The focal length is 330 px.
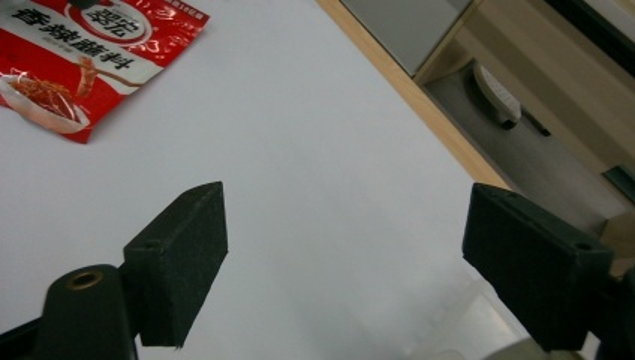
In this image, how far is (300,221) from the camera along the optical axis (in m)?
0.319

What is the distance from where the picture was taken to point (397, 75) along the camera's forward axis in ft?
1.821

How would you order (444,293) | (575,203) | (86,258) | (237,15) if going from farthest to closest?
(575,203) → (237,15) → (444,293) → (86,258)

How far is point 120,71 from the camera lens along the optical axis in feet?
1.039

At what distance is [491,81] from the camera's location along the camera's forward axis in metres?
1.783

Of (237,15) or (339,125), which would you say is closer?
(339,125)

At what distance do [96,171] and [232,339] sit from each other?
0.583 ft

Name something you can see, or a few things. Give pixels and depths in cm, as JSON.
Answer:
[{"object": "packet", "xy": [81, 51], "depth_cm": 30.9}]

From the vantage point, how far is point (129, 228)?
0.257 metres

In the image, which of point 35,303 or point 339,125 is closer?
point 35,303

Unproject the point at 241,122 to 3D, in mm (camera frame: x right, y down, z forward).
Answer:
(-82, -62, 355)

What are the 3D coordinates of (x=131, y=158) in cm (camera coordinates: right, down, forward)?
(-16.5, -1.9, 28.8)

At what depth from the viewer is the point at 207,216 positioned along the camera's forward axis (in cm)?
8.4

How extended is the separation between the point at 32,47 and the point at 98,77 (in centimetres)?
5.6

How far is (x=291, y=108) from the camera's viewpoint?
1.288 feet

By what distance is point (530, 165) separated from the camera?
168.4cm

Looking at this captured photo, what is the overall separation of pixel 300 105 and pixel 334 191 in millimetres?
121

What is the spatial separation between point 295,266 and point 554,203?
175.8cm
